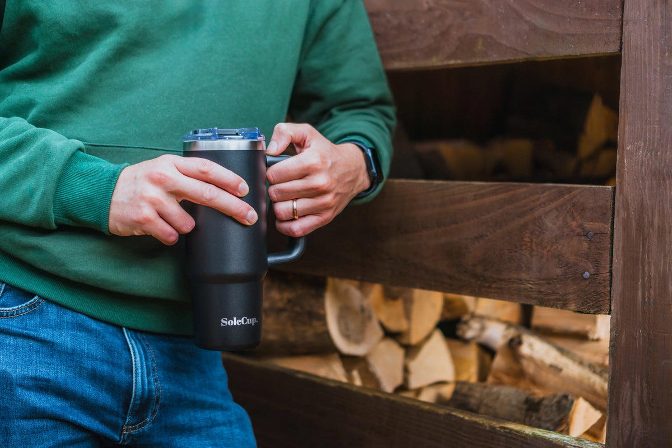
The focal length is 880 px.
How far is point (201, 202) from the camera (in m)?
0.994
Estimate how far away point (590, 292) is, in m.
1.189
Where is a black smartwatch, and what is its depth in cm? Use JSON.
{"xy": [369, 168], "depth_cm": 122.5}
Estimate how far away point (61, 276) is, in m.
1.103
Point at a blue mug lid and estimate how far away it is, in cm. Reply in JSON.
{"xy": [224, 134], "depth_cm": 102.3}
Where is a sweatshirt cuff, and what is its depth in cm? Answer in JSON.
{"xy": [85, 191], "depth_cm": 102.5}
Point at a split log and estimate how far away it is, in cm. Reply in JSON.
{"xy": [521, 407], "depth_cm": 142.7}
